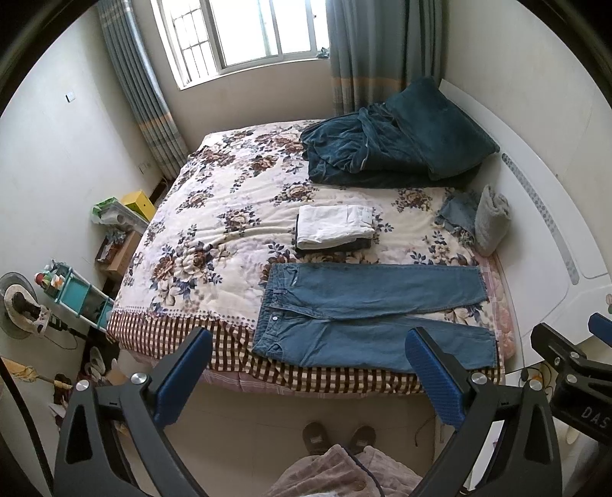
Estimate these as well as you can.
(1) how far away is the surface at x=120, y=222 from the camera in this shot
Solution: Roughly 1.43m
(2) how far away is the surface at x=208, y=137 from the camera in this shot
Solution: Roughly 1.72m
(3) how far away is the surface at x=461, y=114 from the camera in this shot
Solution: Roughly 0.85m
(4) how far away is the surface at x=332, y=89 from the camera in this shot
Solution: Roughly 1.55m
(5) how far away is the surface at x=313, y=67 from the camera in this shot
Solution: Roughly 1.40m
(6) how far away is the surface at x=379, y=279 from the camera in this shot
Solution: Roughly 0.84m
